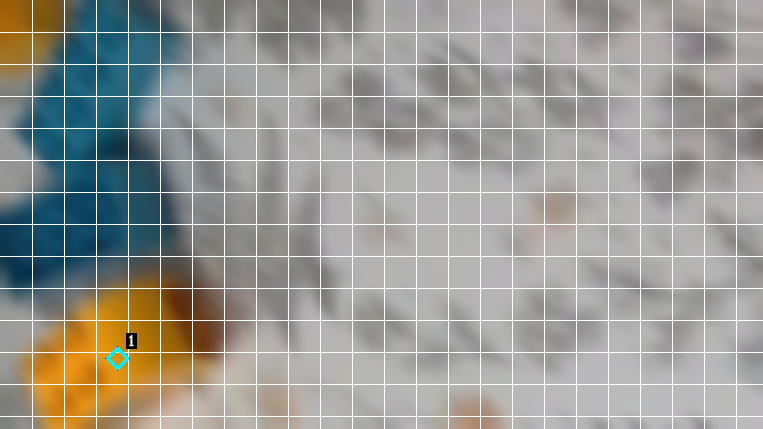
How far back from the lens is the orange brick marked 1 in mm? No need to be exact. 383mm
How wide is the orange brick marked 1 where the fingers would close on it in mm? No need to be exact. 53mm
